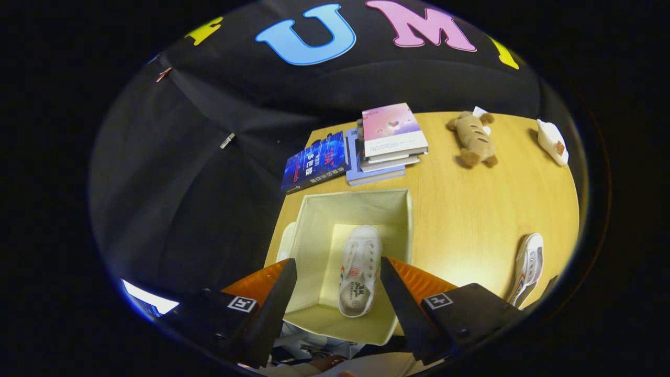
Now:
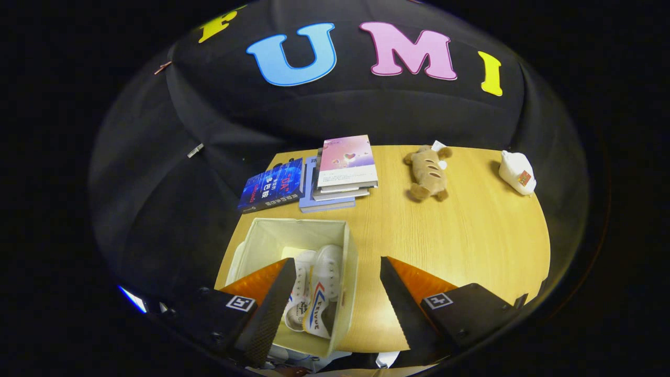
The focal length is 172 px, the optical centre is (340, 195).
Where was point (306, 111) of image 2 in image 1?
[337, 85]
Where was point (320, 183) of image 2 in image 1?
[367, 153]
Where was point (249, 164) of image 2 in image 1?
[285, 145]
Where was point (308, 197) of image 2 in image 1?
[355, 169]
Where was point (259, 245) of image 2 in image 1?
[311, 225]
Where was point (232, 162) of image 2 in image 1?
[267, 147]
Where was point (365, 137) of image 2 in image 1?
[404, 105]
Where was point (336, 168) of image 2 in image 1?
[382, 136]
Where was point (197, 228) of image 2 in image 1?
[239, 216]
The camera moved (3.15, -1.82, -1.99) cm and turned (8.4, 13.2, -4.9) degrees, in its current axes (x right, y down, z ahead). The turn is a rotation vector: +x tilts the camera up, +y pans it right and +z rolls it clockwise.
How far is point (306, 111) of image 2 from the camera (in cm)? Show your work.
In image 1: (337, 85)
Lens distortion: too large to triangulate
Estimated depth ~ 61.1 cm
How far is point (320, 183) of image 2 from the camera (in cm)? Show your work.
In image 1: (367, 153)
Lens distortion: too large to triangulate
Estimated depth ~ 44.3 cm
